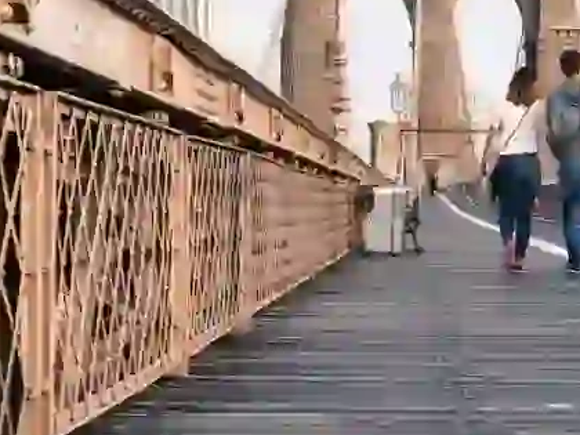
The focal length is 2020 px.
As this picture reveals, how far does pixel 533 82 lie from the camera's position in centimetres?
1011

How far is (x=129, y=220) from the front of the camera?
3.84 m

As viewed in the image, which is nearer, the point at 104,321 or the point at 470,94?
the point at 104,321

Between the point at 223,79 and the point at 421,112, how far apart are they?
155 ft

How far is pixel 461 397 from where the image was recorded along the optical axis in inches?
153

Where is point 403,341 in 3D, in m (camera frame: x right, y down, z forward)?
(0.30, 0.33, 5.38)

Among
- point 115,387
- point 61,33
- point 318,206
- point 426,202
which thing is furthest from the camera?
point 426,202

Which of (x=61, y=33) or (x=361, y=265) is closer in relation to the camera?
(x=61, y=33)

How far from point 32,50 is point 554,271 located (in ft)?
24.6

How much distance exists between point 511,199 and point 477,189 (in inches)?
1202

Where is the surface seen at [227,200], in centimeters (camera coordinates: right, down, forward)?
(-17, -4, 556)

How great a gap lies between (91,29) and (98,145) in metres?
1.21

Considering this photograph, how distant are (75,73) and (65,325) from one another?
1.31ft

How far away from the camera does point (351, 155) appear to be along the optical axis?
14.6 m

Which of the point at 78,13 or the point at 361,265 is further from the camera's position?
the point at 361,265

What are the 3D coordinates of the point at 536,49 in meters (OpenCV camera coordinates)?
(5.27, -3.62, 43.07)

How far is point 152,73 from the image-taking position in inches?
213

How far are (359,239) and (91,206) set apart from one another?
10.8 m

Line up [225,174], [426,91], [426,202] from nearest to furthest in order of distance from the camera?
1. [225,174]
2. [426,202]
3. [426,91]

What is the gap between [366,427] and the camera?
341 centimetres

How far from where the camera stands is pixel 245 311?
18.7 ft

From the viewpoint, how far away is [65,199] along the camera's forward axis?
328cm

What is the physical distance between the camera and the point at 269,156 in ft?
23.5
